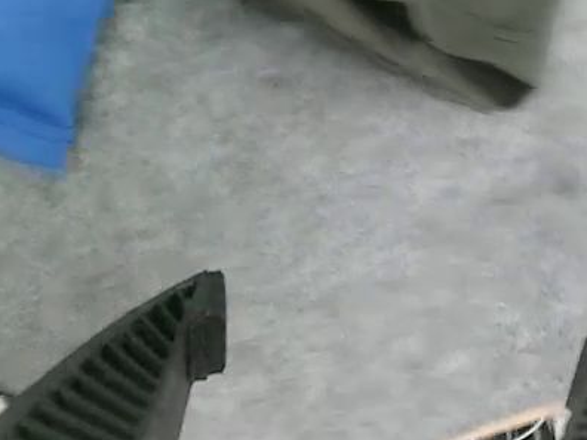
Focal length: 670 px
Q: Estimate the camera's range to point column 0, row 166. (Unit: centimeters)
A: 23.9 cm or so.
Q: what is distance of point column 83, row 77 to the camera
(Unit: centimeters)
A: Its depth is about 23.9 cm.
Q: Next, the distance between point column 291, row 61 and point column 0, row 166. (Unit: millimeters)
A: roughly 115 mm
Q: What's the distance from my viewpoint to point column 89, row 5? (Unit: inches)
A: It's 9.2 in away.
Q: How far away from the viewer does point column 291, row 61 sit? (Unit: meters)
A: About 0.256 m.
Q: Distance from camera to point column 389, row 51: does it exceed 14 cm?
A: yes
